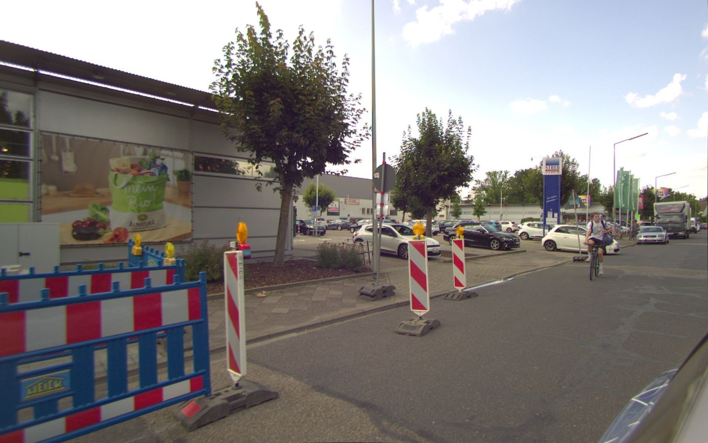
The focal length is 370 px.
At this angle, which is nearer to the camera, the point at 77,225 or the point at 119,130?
the point at 77,225

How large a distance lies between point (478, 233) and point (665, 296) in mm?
13483

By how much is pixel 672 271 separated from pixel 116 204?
16.6 metres

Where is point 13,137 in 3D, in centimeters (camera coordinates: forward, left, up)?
(875, 803, 184)

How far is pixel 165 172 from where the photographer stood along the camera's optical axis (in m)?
11.1

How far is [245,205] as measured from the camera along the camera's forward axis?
13.1 m

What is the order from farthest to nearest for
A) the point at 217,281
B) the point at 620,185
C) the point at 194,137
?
1. the point at 620,185
2. the point at 194,137
3. the point at 217,281

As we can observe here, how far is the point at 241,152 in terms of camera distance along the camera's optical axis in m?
12.9

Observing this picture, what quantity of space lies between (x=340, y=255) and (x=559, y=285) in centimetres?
588

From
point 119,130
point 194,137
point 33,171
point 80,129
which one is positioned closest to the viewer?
point 33,171

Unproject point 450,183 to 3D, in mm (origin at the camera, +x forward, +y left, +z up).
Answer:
(17269, -4780, 1538)

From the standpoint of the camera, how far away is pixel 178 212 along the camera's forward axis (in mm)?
11368

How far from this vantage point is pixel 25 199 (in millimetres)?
8866

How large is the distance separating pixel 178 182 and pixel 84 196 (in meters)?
2.45

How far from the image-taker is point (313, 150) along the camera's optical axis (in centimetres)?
973

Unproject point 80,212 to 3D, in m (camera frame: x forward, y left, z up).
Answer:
(9.66, 7.09, 0.12)

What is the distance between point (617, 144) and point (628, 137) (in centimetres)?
89

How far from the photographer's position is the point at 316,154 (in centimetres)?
965

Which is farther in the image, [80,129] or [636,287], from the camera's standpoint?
[80,129]

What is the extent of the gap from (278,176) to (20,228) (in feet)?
20.0

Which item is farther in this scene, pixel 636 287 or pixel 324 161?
pixel 324 161

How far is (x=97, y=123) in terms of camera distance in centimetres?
995

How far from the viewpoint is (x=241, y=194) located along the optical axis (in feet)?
42.4
